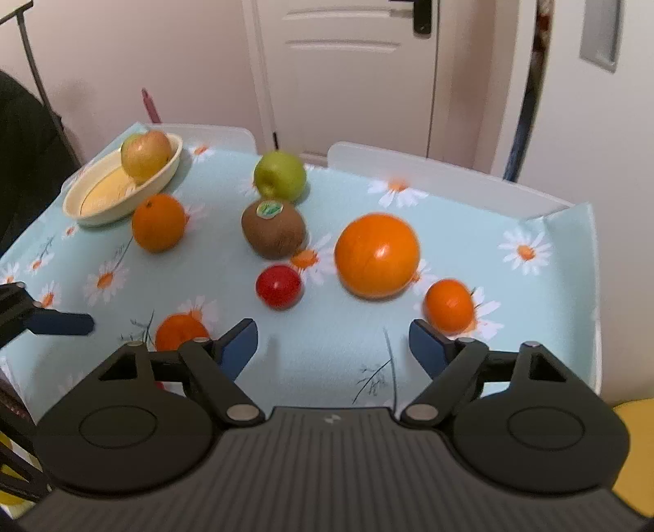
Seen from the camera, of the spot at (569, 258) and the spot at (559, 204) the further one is the spot at (559, 204).
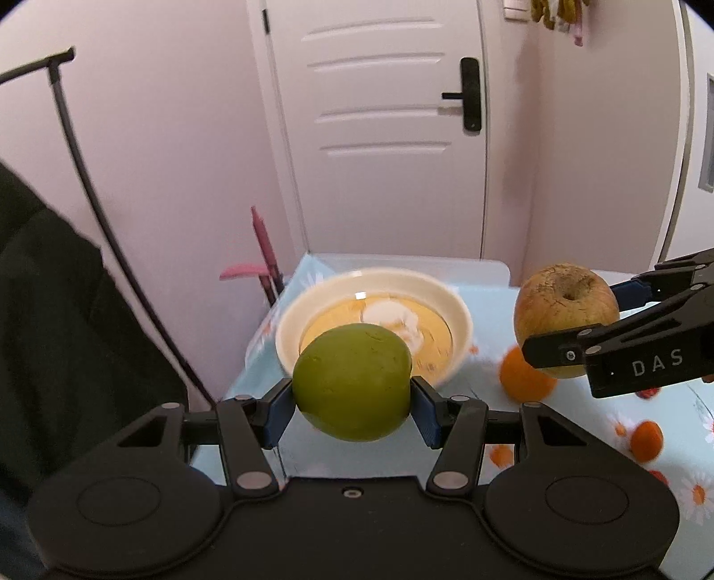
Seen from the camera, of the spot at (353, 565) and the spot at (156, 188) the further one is the spot at (156, 188).
